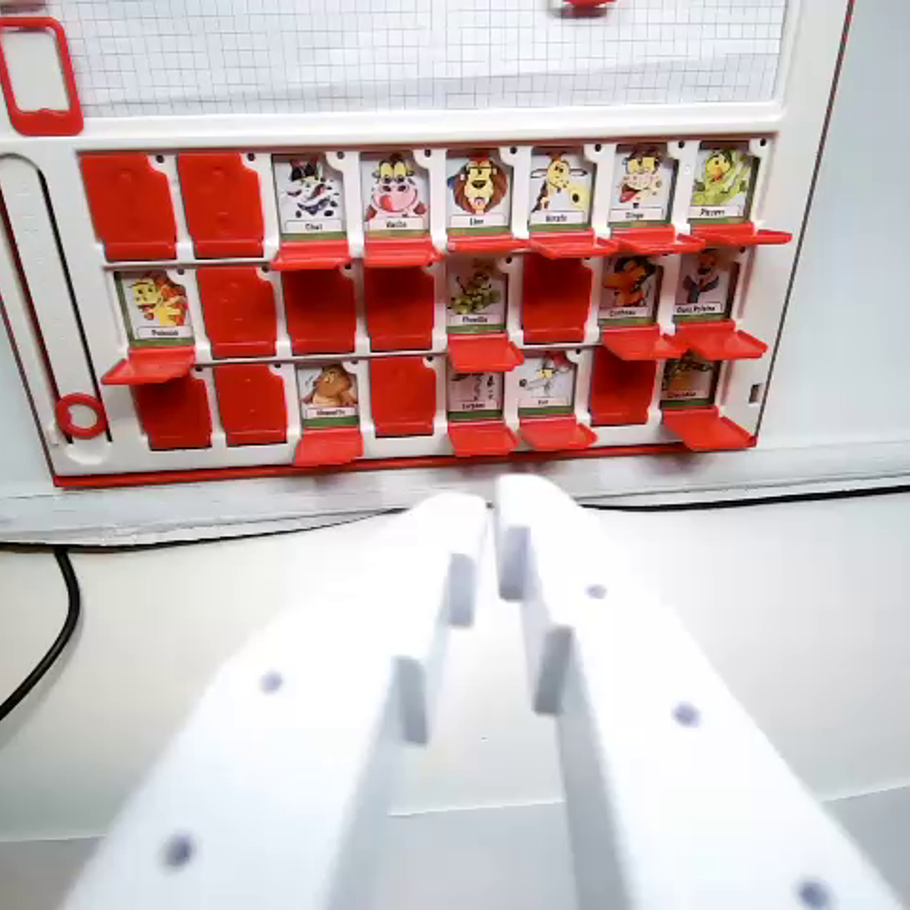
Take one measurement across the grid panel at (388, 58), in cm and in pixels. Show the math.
True size ≈ 24.5 cm
Opposite edges: (72, 58), (778, 58)
Size in pixels = 778 - 72 = 706 px
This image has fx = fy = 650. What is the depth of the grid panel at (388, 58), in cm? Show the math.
Depth = focal length × true size / size in pixels = 650 × 24.5 / 706 = 22.6 cm
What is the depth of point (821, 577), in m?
0.305
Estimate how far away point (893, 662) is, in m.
0.293
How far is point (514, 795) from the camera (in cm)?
26.8
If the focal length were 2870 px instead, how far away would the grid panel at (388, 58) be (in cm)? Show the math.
Depth = focal length × true size / size in pixels = 2870 × 24.5 / 706 = 99.6 cm
